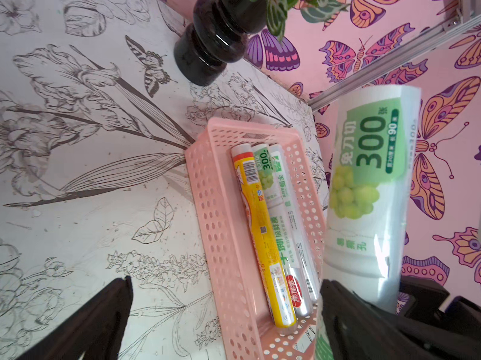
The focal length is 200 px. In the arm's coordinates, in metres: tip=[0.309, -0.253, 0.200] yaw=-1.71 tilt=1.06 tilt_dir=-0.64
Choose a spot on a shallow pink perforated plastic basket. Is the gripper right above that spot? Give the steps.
Shallow pink perforated plastic basket: at (251, 338)
Where the gripper would land: (117, 278)
Gap right in the picture: about 0.144 m
Gap up in the picture: about -0.063 m
Picture right, in the arm's axes = (cos(yaw), sin(yaw)) = (cos(-1.71), sin(-1.71)) = (-0.139, -0.990)
Picture up, in the arm's axes = (-sin(yaw), cos(yaw)) = (0.990, -0.139)
Move = gap right * picture right + gap up * picture up = 0.144 * (-0.139, -0.990) + (-0.063) * (0.990, -0.139) = (-0.082, -0.134) m
Target = tip + move = (0.309, -0.253) + (-0.082, -0.134) = (0.227, -0.387) m
Distance to move = sqrt((-0.082)^2 + (-0.134)^2) = 0.157 m
Lined up (within 0.02 m)? 0.157 >= 0.02, so no
